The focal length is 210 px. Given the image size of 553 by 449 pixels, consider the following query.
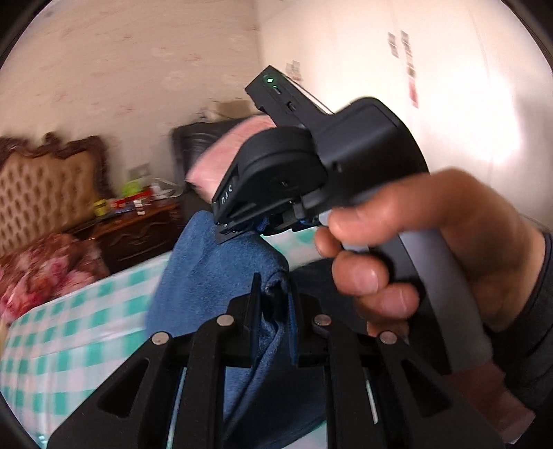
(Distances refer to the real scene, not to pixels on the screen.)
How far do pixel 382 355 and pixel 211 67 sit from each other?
1.77 metres

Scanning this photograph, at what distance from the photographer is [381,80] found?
730mm

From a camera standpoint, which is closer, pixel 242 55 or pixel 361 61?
pixel 361 61

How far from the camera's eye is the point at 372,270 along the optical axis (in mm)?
80

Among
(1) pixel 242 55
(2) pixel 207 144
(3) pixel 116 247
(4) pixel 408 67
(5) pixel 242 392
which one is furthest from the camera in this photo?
(1) pixel 242 55

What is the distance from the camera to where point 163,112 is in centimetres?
118.0

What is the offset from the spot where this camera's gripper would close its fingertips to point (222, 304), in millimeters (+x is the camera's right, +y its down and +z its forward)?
(-39, 22, 15)

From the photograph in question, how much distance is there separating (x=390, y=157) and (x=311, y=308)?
2.73 inches

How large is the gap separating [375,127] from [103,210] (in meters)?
1.48

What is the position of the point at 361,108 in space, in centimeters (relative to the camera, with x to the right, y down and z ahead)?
(3.1, -4.3, 6.4)

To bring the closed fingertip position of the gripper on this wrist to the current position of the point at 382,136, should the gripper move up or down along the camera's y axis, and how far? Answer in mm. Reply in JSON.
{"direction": "up", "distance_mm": 65}

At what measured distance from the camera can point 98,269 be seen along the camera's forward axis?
828 millimetres

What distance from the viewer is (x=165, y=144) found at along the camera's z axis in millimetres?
1276

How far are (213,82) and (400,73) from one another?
1.27 meters

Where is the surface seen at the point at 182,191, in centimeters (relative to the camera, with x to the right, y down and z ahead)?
(-56.1, -21.6, 118.5)

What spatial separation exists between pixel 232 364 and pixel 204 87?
1.68 meters

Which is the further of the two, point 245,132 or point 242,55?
point 242,55

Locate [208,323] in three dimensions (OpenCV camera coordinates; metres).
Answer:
(-0.026, 0.037, 0.074)

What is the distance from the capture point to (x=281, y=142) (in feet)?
0.24

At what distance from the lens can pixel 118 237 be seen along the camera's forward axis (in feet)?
2.99

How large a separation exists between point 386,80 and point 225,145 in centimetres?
81.4

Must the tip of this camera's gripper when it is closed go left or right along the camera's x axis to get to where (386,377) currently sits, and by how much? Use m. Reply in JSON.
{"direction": "right", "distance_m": 0.036}

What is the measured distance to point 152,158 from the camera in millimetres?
1259

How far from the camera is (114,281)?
45.4 cm

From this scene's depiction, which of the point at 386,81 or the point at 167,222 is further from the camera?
the point at 167,222

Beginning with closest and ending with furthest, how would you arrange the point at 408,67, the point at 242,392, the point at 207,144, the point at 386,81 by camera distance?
the point at 242,392, the point at 408,67, the point at 386,81, the point at 207,144

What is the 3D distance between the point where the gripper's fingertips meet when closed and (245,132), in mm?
896
